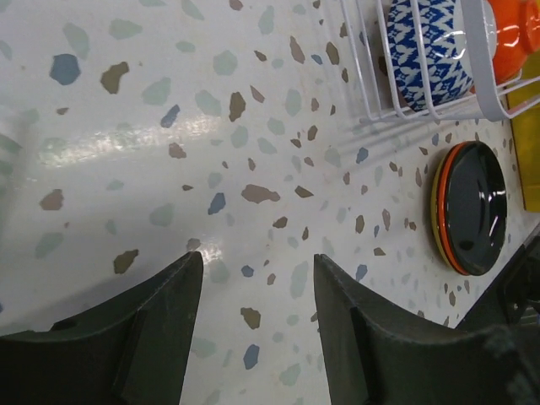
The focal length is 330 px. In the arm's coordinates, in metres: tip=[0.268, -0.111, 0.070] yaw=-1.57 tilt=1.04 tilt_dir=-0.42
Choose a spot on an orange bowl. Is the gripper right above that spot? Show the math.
Orange bowl: pixel (515, 25)
Going straight down, the gripper lands at: (202, 251)
Error right in the picture ≈ 0.295 m
Error up in the picture ≈ 0.215 m
Picture right, in the arm's axes = (cos(yaw), sin(yaw)) = (cos(-1.57), sin(-1.57)) = (0.001, -1.000)
Picture up, in the arm's axes = (-sin(yaw), cos(yaw)) = (1.000, 0.001)
Move = error right × picture right + error up × picture up = 0.295 × (0.001, -1.000) + 0.215 × (1.000, 0.001) = (0.215, -0.295) m
Target = tip + move = (0.268, -0.111) + (0.215, -0.295) = (0.483, -0.406) m
Length of the move = √(0.215² + (-0.295)²) = 0.365 m
Lined up (within 0.02 m)? 0.365 ≥ 0.02, so no
